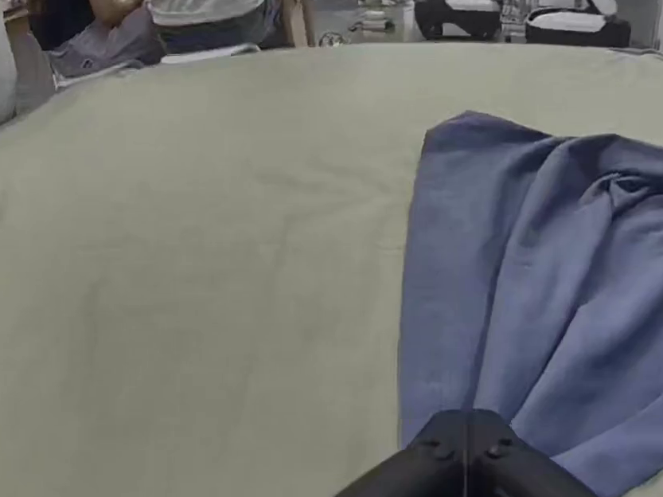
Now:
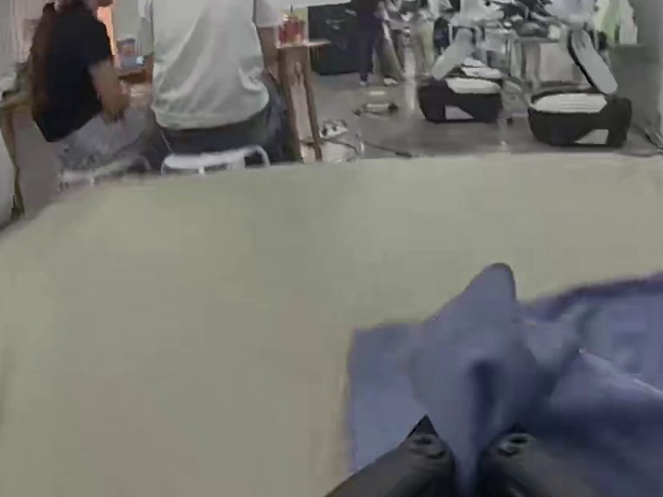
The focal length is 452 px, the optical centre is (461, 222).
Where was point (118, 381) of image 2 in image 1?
[105, 205]
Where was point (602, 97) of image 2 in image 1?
[600, 17]
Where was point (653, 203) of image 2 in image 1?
[637, 86]
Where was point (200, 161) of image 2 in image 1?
[196, 57]
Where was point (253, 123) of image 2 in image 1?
[249, 20]
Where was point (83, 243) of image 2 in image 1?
[79, 119]
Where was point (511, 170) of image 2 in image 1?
[506, 52]
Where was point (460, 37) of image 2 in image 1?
out of view
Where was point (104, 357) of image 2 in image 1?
[94, 191]
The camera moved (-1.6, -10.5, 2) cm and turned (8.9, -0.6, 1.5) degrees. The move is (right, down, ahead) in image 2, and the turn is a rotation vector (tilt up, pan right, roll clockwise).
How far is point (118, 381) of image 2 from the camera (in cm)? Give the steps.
Match in image 1: (105, 205)
Lens distortion: too large to triangulate
Depth by eye ≈ 33.7 cm
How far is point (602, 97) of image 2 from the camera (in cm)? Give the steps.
Match in image 1: (600, 17)
Lens distortion: too large to triangulate
Depth by eye ≈ 288.6 cm
